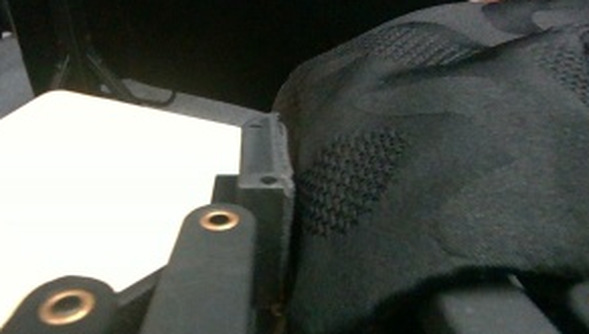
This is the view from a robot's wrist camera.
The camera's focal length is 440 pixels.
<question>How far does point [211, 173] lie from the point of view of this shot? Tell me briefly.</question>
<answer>About 48.0 centimeters from the camera.</answer>
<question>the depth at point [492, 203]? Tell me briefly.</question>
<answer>Around 6.8 centimeters.</answer>
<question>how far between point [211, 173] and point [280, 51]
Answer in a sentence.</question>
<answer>My estimate is 76.1 centimeters.</answer>
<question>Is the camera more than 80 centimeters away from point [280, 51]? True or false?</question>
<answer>True.</answer>
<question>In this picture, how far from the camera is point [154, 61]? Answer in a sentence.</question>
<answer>It's about 134.1 centimeters away.</answer>
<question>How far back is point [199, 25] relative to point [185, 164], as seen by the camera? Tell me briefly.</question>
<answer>Approximately 71.7 centimeters.</answer>
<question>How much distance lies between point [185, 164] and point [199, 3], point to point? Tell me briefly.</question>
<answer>Roughly 82.5 centimeters.</answer>
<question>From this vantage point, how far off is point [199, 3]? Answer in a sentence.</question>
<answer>I'd estimate 116.7 centimeters.</answer>
